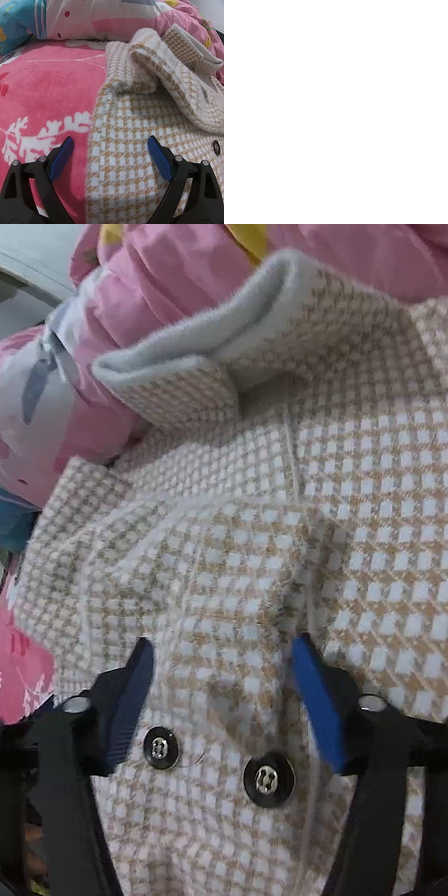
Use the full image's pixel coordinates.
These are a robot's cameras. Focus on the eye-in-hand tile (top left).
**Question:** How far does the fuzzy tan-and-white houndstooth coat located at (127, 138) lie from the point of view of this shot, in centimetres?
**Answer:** roughly 10.6 centimetres

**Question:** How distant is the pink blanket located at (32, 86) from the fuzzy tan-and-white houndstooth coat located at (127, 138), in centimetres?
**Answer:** roughly 17.7 centimetres

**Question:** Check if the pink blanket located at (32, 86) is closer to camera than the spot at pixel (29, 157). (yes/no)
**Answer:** no

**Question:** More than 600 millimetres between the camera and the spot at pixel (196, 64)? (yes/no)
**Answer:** no

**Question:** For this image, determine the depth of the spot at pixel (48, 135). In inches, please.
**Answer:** roughly 4.2 inches

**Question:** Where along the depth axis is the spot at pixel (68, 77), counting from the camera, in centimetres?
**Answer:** roughly 16.3 centimetres

